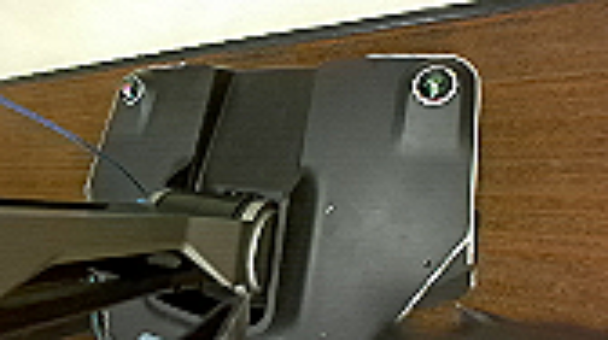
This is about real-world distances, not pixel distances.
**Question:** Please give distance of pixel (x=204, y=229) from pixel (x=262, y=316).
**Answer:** 7 in

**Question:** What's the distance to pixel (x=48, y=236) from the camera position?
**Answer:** 8 in

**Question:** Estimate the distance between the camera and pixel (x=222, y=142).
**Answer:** 23 in

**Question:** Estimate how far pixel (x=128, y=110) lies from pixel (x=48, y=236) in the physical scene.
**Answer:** 19 in

